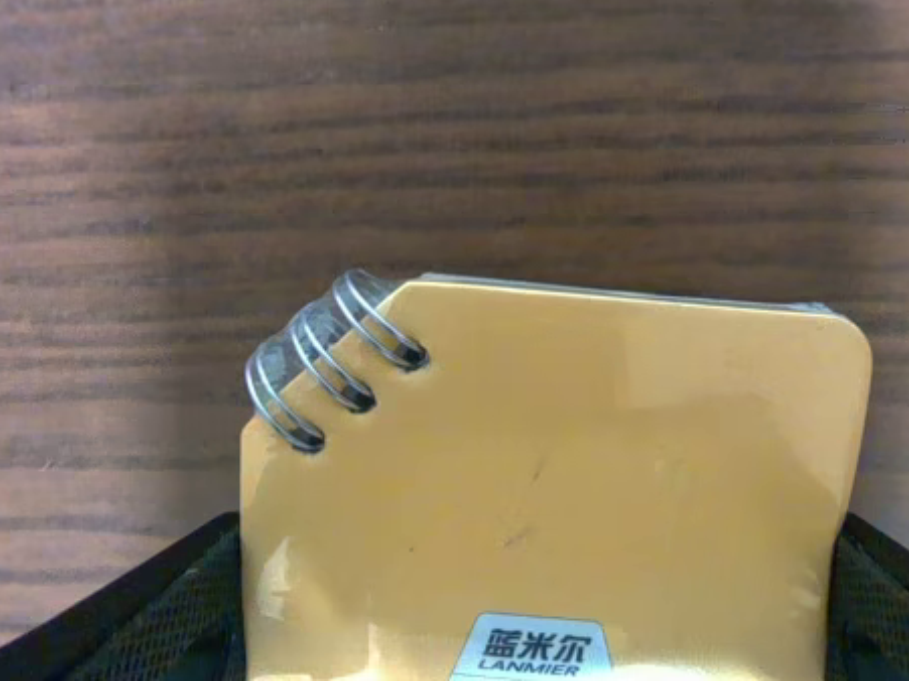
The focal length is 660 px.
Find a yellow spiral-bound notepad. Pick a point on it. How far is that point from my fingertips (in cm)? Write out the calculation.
Where the fingertips would meet: at (524, 551), depth ≈ 9.5 cm
Yellow spiral-bound notepad: at (559, 502), depth ≈ 8.3 cm
Forward = object depth - fingertip depth = 8.3 - 9.5 = -1.2 cm
Right of the fingertips ≈ 0.4 cm
Down from the fingertips ≈ -1.1 cm
Total distance = √(forward² + right² + down²) = √((-1.2)² + 0.4² + (-1.1)²) = 1.7 cm
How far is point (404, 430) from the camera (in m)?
0.081
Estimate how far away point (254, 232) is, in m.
0.096
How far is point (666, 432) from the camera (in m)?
0.082
